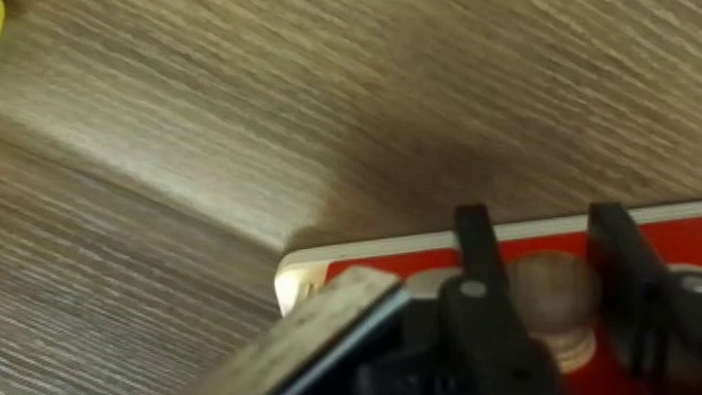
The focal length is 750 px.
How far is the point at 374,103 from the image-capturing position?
0.665 feet

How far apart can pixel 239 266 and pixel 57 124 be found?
6.5cm

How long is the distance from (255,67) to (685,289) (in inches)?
4.88

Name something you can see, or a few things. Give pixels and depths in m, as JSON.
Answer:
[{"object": "round knob", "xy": [555, 293], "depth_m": 0.156}]

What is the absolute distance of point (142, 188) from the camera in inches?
8.84

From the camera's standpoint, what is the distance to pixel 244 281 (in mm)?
237

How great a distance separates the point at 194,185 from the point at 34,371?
3.77 inches

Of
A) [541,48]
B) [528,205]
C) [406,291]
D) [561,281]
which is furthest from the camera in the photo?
[528,205]

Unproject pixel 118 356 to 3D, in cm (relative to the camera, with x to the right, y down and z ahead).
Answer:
(-7.5, 5.2, 25.7)

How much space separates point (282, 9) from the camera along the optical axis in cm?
19.4

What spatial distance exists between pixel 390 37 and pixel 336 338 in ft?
0.331

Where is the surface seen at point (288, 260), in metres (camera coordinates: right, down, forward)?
(-0.018, 0.018, 0.224)

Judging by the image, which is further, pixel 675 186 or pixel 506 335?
pixel 675 186

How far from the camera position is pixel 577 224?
205mm

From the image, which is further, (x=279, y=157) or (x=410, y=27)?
(x=279, y=157)

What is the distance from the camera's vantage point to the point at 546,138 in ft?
0.661

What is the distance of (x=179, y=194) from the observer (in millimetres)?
224

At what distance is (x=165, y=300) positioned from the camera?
244 mm
